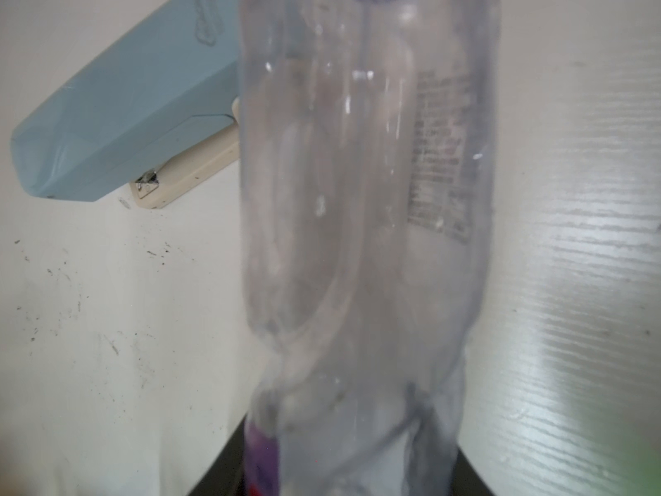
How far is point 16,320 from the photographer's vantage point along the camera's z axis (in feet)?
1.079

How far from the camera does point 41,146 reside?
0.128 metres

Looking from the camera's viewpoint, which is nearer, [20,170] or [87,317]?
[20,170]

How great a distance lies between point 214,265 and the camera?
187 millimetres

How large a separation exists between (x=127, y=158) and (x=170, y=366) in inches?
6.12

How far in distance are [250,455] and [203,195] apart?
147 mm

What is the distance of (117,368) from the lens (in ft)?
0.829

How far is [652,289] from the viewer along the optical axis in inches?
3.75

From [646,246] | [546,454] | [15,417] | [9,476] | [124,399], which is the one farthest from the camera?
[9,476]

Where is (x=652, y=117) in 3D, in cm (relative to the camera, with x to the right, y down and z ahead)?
(11.1, -4.2, 9.1)

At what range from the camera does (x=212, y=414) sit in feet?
0.673

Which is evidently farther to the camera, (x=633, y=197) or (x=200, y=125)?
(x=200, y=125)

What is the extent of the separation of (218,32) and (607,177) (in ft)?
0.494

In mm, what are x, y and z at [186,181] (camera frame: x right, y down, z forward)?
(-87, -38, 171)

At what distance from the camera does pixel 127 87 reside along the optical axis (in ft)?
0.364

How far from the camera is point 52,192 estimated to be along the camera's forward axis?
0.137 metres

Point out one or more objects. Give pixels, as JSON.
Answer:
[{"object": "clear plastic bottle", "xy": [363, 193]}]

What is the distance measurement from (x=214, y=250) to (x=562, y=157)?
0.614 ft
